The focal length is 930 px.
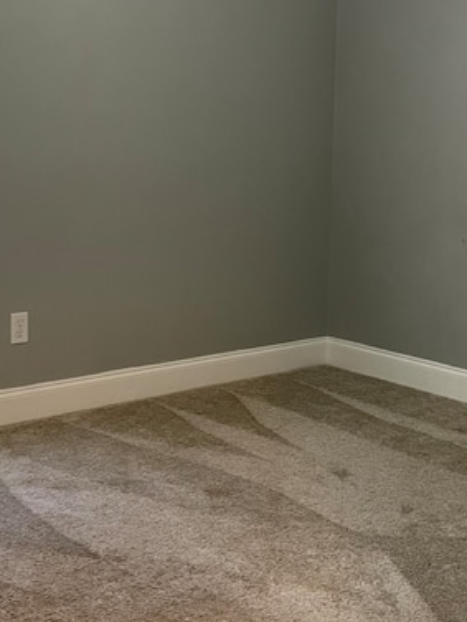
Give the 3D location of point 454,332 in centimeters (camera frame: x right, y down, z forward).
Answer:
(93, 9, 398)

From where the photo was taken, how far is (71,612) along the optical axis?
219 cm

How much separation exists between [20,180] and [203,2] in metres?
1.10

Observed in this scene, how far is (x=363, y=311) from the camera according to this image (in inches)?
172

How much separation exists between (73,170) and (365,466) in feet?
5.12

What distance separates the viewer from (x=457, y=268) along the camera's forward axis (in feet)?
12.9

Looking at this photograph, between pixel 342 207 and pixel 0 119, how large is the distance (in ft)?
5.64

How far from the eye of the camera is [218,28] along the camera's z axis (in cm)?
390

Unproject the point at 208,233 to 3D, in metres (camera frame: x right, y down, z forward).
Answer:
(-0.11, -0.34, 4.03)

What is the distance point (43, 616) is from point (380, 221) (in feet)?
8.55

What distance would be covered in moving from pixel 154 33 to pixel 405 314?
1.63 metres

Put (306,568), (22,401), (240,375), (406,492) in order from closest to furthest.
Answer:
1. (306,568)
2. (406,492)
3. (22,401)
4. (240,375)

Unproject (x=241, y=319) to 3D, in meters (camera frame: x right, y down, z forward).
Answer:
(0.03, 0.04, 4.22)

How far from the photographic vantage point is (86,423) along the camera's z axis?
3574 mm

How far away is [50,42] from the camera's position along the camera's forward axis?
11.3 ft

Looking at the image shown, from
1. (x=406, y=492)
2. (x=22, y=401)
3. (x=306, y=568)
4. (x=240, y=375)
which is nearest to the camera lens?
(x=306, y=568)

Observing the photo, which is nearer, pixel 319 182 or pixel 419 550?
pixel 419 550

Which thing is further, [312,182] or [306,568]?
[312,182]

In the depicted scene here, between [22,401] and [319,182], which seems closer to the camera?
[22,401]

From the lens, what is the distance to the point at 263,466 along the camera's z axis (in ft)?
10.4

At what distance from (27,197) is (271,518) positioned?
1.55 meters

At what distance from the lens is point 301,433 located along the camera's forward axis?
11.5 feet

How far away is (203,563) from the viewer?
96.6 inches
